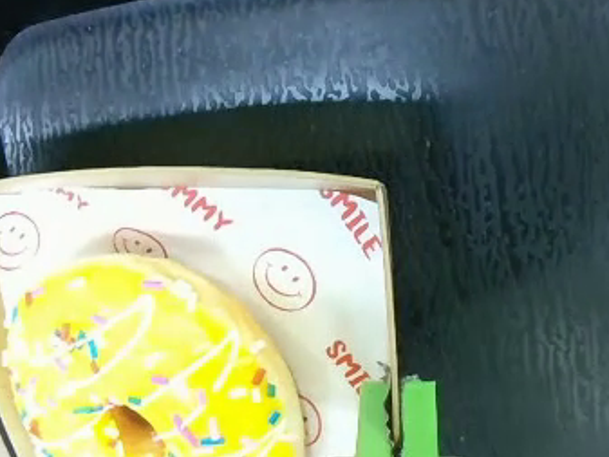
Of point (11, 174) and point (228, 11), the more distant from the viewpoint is point (11, 174).
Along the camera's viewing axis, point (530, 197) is 6 inches out.
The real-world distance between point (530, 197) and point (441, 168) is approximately 1 inch.
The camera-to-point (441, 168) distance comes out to 6 inches.
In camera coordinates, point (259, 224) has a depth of 6 inches.
